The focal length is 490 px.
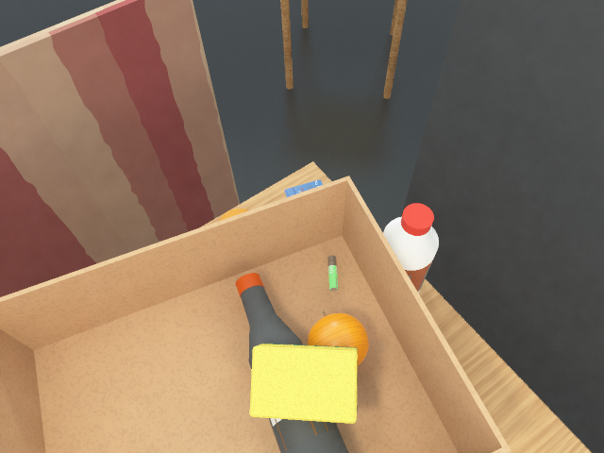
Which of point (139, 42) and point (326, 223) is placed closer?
point (326, 223)

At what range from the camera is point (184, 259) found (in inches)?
20.87

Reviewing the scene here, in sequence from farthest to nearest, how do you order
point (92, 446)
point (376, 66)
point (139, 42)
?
point (376, 66), point (139, 42), point (92, 446)

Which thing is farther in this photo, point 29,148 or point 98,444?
point 29,148

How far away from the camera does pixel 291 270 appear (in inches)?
23.85

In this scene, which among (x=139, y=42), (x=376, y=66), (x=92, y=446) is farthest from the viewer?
(x=376, y=66)

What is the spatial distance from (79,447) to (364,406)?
0.983 feet

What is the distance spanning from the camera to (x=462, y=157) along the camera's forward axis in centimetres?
82.7

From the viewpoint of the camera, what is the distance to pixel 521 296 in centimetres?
89.6

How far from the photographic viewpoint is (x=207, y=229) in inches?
19.79

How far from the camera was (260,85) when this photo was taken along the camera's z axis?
1.921m

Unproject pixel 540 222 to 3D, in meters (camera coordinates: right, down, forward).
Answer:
(0.370, -0.007, 0.755)

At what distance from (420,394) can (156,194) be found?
29.70 inches

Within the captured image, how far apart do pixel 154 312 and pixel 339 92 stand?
58.38 inches

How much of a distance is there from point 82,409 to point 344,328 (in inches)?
11.65

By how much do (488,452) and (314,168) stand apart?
0.416 meters

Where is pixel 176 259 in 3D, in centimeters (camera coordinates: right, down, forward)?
(-13.5, 3.5, 52.4)

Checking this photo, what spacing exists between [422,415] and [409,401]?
0.019 meters

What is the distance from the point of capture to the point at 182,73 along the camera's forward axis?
2.914 feet

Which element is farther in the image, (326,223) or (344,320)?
(326,223)

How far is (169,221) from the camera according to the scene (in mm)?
1168

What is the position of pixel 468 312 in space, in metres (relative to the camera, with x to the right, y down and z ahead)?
(0.373, 0.194, 1.091)

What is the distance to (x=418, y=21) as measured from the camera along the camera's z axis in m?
2.109
